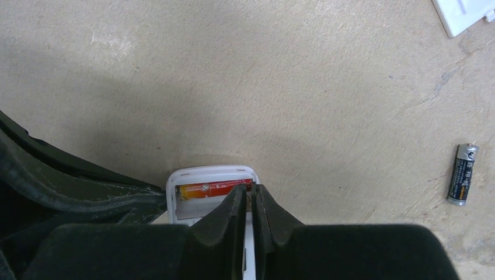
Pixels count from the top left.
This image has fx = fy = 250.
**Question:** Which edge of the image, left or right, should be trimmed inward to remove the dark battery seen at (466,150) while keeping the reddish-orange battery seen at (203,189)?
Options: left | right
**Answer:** right

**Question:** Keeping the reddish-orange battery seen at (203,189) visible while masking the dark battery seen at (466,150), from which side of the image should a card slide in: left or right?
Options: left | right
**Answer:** right

